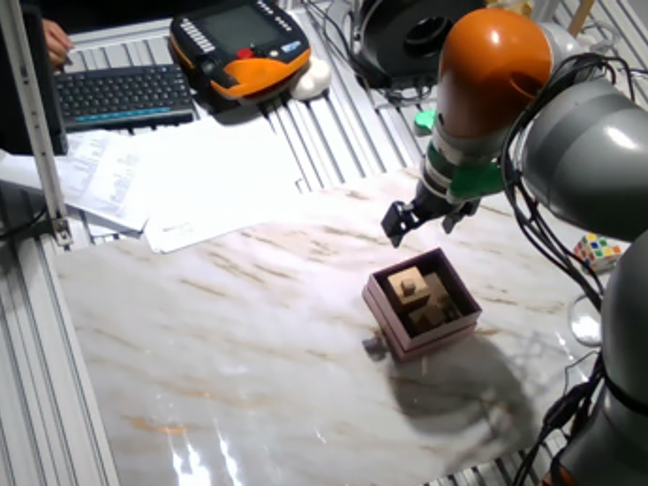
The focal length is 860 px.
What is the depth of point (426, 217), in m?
1.252
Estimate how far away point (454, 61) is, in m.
0.981
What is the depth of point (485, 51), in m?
0.945
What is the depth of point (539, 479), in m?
0.984
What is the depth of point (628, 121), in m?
0.830
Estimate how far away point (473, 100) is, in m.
0.983
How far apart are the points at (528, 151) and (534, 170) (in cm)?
2.1
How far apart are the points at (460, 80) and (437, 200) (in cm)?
24.0
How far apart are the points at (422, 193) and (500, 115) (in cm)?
23.0
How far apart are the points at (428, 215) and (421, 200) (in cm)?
3.4
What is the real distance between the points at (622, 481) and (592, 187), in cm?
30.4
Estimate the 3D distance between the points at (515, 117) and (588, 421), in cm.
36.1
